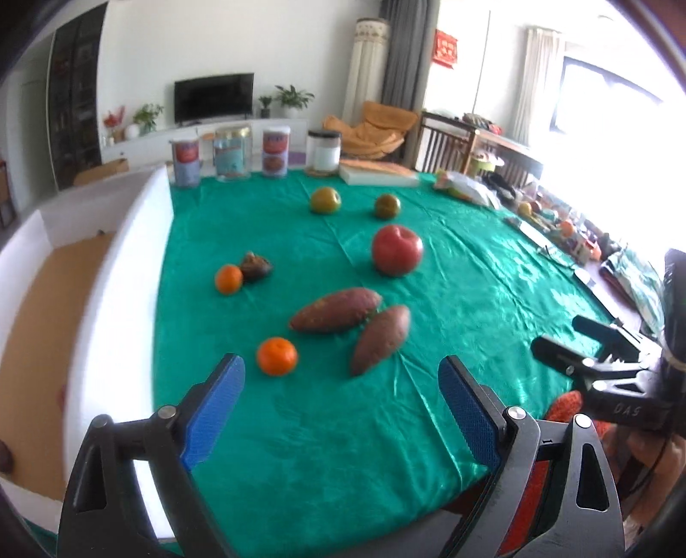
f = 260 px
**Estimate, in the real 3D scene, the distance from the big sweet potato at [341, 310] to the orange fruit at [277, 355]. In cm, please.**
7.3 cm

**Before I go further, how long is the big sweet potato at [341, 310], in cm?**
9.4 cm

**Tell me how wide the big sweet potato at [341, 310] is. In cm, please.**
3.6 cm

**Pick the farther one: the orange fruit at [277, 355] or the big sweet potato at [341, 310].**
the big sweet potato

